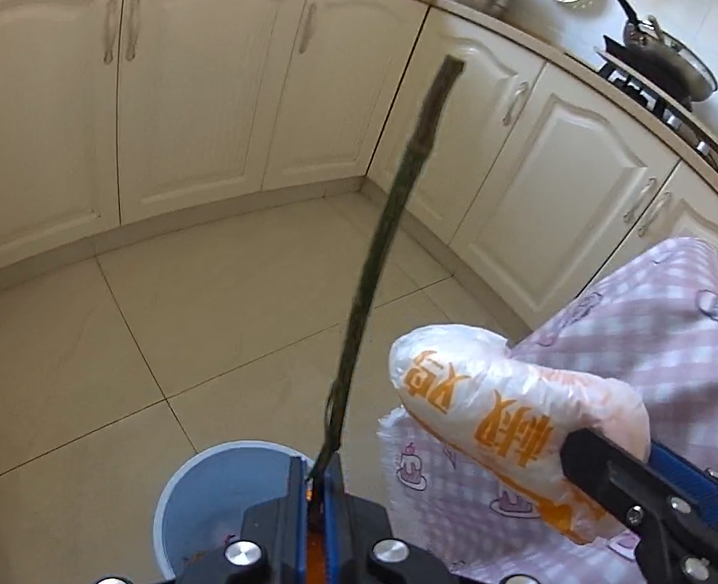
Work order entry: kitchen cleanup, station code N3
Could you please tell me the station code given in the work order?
The station code given in the work order is N3.
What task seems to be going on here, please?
It looks like kitchen waste is being thrown away into a bin.
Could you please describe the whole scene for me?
This is a kitchen with cream cabinets and a tiled floor, seen from a gripper holding a long, thin, dark green stem-like item above a round blue bin. On the right, another gripper is by a white plastic bag with orange characters, near a purple and white checked cloth. A pan sits on the stove in the upper right corner.
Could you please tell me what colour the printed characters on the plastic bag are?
Orange
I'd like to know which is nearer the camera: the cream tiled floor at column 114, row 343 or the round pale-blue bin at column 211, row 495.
The round pale-blue bin
